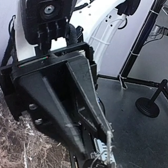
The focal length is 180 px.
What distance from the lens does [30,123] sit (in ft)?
1.65

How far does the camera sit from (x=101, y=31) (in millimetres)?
456

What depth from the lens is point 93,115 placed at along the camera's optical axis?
13.3cm

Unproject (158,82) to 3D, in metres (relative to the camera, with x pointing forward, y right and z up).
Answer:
(1.067, 0.458, 0.009)

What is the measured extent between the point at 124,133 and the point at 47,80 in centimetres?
48.0

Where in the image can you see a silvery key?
(110,147)

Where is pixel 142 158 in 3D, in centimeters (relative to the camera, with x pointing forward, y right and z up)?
(50.7, 17.3, -23.1)

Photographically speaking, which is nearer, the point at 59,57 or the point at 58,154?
the point at 59,57

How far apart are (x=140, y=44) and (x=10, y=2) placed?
0.55 metres

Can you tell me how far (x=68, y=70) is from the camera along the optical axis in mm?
167

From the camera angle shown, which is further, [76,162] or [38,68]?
[76,162]

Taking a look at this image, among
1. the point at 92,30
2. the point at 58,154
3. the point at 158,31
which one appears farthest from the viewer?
the point at 158,31

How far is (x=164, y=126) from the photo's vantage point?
0.67 meters

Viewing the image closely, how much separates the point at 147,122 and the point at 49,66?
0.59 metres

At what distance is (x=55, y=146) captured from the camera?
0.47 metres

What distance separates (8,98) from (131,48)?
0.70 metres

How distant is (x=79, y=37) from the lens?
29.3 centimetres

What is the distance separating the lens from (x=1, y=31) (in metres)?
0.64
